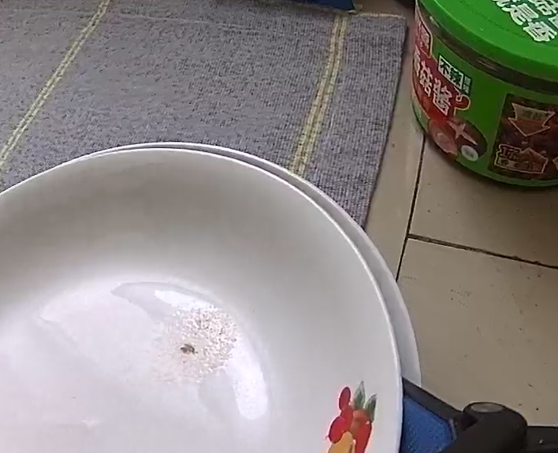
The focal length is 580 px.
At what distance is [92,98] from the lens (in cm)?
28.6

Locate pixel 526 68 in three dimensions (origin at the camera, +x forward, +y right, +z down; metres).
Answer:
(0.174, 0.081, -0.050)

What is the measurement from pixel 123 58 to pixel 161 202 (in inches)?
6.96

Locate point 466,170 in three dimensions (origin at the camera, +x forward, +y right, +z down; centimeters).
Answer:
(24.1, 8.0, -2.3)

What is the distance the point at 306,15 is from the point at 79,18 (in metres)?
0.138

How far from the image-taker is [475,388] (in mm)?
192

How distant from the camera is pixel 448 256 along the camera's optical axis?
220mm

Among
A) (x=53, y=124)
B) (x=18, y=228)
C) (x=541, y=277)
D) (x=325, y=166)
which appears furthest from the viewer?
(x=53, y=124)

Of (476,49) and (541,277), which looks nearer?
(476,49)

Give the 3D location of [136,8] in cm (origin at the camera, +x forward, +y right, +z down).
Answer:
(32.1, -7.9, -12.8)

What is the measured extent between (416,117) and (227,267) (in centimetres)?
14.2

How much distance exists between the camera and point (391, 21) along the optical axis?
28.9 cm

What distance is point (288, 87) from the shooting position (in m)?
0.274

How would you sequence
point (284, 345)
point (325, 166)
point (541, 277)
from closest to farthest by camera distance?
point (284, 345) < point (541, 277) < point (325, 166)

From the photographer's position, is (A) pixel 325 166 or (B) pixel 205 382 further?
(A) pixel 325 166

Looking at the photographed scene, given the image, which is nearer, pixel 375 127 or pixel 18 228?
pixel 18 228

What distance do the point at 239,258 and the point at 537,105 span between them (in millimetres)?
121

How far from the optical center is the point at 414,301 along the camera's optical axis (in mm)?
212

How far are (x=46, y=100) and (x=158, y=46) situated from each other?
0.066 metres

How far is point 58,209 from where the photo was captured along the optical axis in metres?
0.157

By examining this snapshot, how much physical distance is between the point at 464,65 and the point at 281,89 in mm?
100

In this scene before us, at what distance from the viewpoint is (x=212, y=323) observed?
14.7 centimetres

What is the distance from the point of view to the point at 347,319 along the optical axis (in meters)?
0.128
